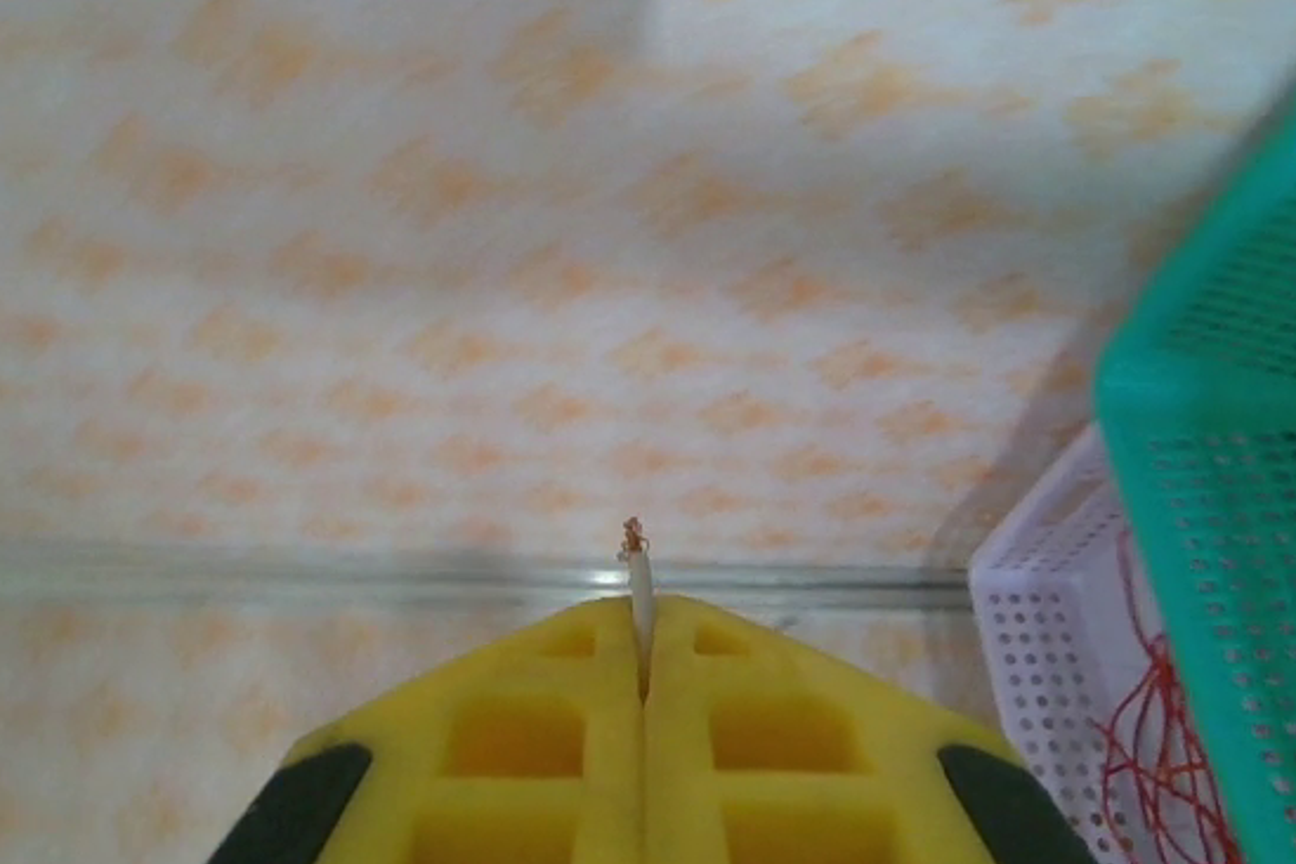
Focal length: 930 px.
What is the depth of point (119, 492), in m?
0.71
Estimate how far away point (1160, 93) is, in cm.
38.6
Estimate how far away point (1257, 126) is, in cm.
40.1
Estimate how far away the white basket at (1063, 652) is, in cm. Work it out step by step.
Real span ≈ 10.0 cm
Edge pixels: (989, 667), (1139, 646)
Span in pixels = √((1139 − 989)² + (667 − 646)²) = 151 px
Distance from the camera = focal length × real span / span in pixels = 930 × 10.0 / 151 = 61.6 cm
